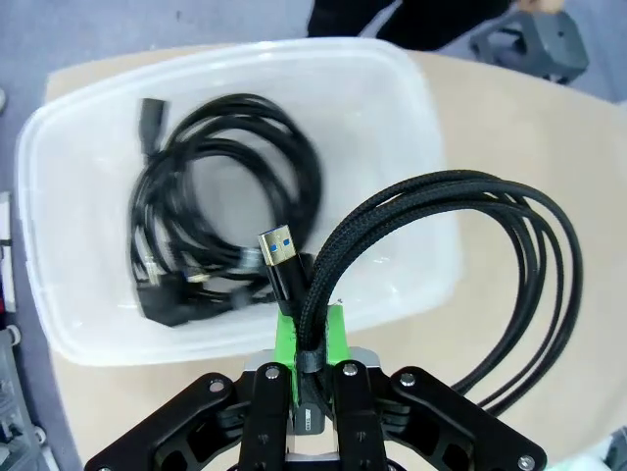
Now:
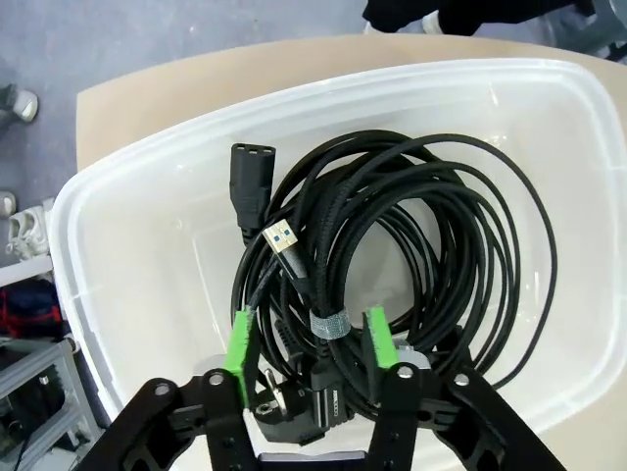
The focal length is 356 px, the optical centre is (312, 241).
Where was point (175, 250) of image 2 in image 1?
[104, 190]
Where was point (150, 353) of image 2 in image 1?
[71, 256]
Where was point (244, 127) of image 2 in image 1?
[151, 84]
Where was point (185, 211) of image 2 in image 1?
[115, 160]
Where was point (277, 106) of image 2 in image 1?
[172, 69]
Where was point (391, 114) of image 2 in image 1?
[250, 81]
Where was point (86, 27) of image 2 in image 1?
[60, 33]
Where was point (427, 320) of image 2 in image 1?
hidden
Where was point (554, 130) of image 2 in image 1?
[385, 97]
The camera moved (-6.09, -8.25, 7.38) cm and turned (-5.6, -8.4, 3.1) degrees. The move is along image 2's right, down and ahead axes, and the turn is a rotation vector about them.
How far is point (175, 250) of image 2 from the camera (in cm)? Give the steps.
Same point in image 1: (104, 190)
Lens distortion: too large to triangulate
Depth by eye ≈ 27.0 cm
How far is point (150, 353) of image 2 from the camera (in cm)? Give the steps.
Same point in image 1: (71, 256)
Lens distortion: too large to triangulate
Depth by eye ≈ 22.3 cm
